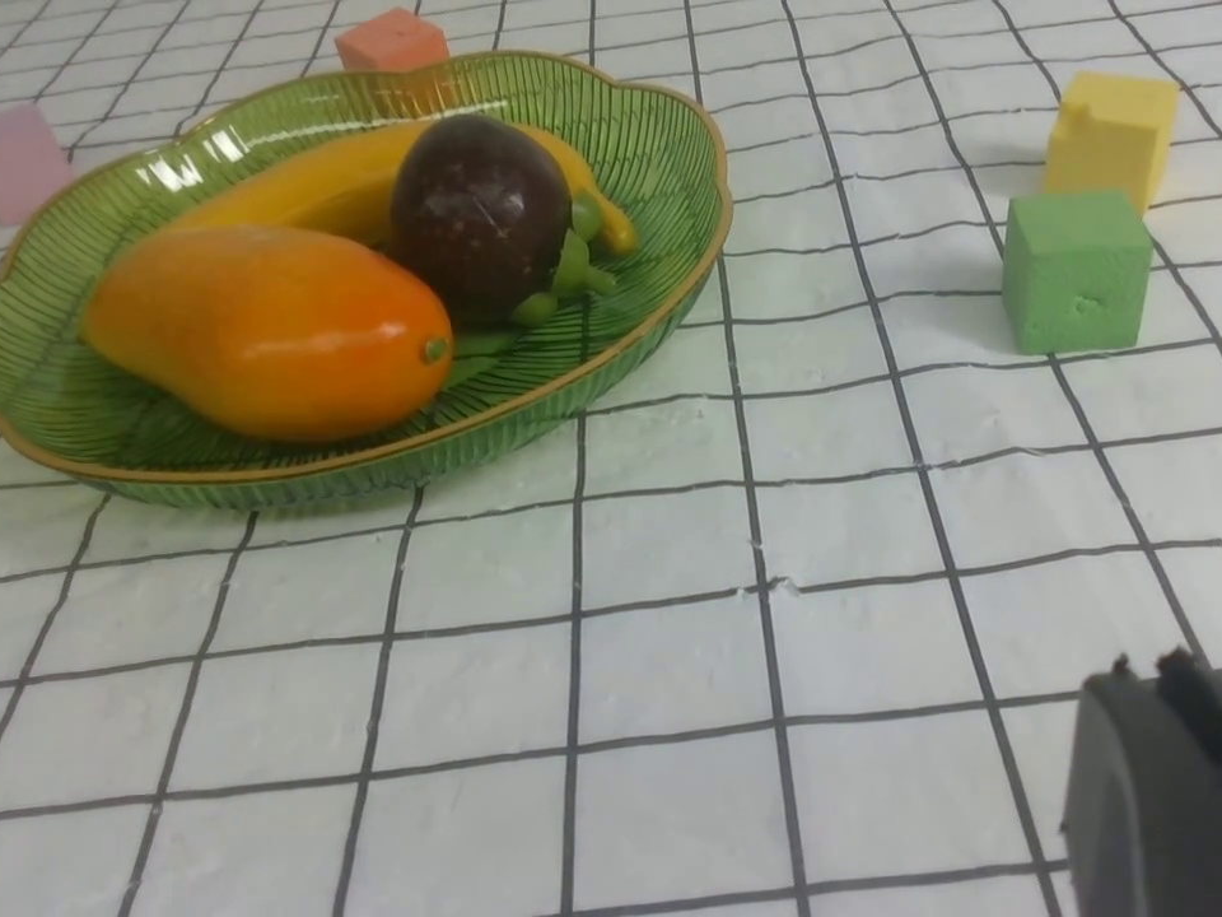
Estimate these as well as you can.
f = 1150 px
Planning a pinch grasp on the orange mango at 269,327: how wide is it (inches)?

2.3 in.

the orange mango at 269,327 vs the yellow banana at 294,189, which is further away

The yellow banana.

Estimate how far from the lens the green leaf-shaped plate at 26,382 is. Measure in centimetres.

36.2 cm.

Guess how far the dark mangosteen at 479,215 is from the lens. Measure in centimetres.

34.9 cm.

